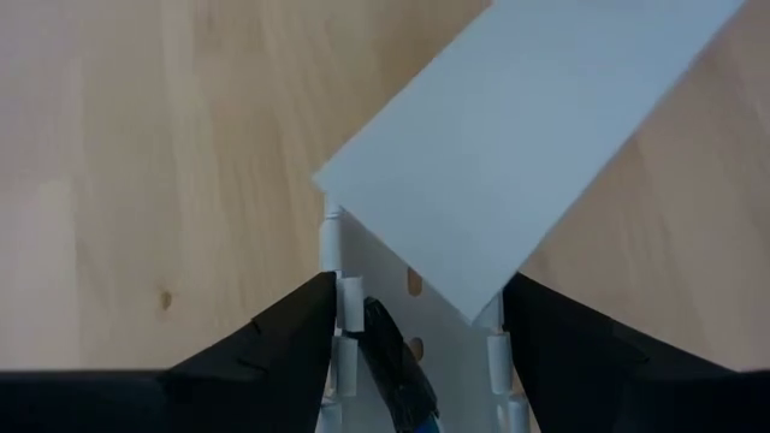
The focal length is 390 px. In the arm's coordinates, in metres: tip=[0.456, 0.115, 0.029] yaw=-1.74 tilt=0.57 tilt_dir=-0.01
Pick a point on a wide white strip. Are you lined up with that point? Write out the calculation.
Wide white strip: pixel (461, 173)
Spot straight below the gripper: (424, 288)
Offset right in the image ≈ 0.009 m
Offset up in the image ≈ 0.024 m
Image right, in the arm's axes = (cos(yaw), sin(yaw)) = (cos(-1.74), sin(-1.74)) = (-0.168, -0.986)
Image up, in the arm's axes = (-sin(yaw), cos(yaw)) = (0.986, -0.168)
Move = offset right × image right + offset up × image up = 0.009 × (-0.168, -0.986) + 0.024 × (0.986, -0.168) = (0.022, -0.013) m
Goal = tip + move = (0.456, 0.115) + (0.022, -0.013) = (0.478, 0.102) m
Distance to move = √(0.022² + (-0.013)²) = 0.026 m
Lined up (within 0.02 m)? 0.026 ≥ 0.02, so no
